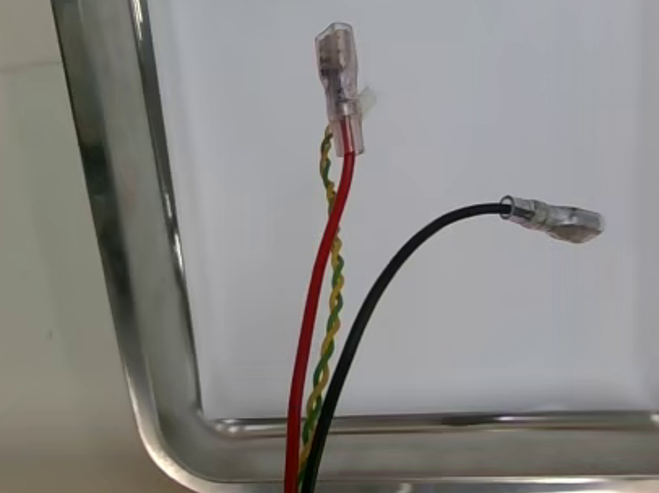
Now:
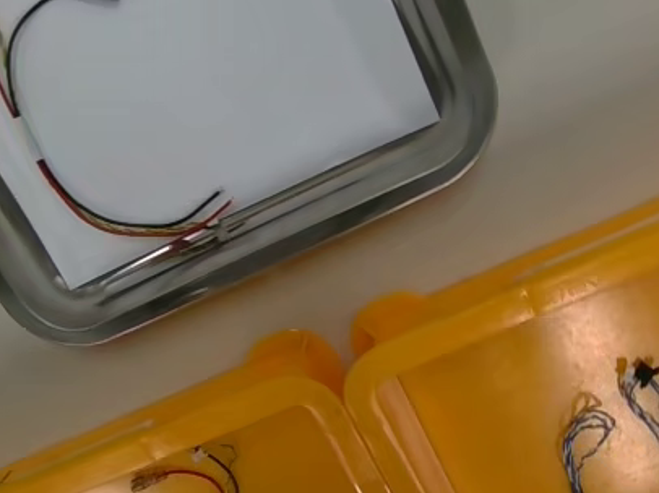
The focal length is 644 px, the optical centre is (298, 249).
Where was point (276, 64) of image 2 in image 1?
[542, 288]
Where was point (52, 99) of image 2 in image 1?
[280, 225]
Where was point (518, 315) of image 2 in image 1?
out of view
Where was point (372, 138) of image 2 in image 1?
[606, 400]
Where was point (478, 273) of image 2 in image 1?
out of view
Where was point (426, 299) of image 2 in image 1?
out of view
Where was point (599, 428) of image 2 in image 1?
out of view
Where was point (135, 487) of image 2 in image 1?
out of view
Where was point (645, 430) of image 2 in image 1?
out of view
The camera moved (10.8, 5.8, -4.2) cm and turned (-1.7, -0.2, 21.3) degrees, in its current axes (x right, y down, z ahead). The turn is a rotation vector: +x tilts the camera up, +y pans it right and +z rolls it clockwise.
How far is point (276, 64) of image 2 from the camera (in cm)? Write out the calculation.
In image 1: (542, 288)
Lens distortion: small
With the camera's turn undone = (542, 288) rotated by (1.7, 0.2, -21.3) degrees = (539, 177)
Parallax in x = 539 − 276 = 263 px
Pixels from centre = 539 − 298 = 241 px
Depth = (focal length × move right − pixels from centre × move ahead) ÷ parallax = (644 × 10.8 − 241 × (-4.2)) ÷ 263 = (6955.2 − (-1012.2)) ÷ 263 = 7967.4 ÷ 263 = 30.3 cm
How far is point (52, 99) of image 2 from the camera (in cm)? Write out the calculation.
In image 1: (280, 225)
Lens distortion: small
With the camera's turn undone = (280, 225) rotated by (1.7, 0.2, -21.3) degrees = (271, 214)
Parallax in x = 271 − 52 = 219 px
Pixels from centre = 271 − 298 = -27 px
Depth = (focal length × move right − pixels from centre × move ahead) ÷ parallax = (644 × 10.8 − (-27) × (-4.2)) ÷ 219 = (6955.2 − 113.4) ÷ 219 = 6841.8 ÷ 219 = 31.2 cm
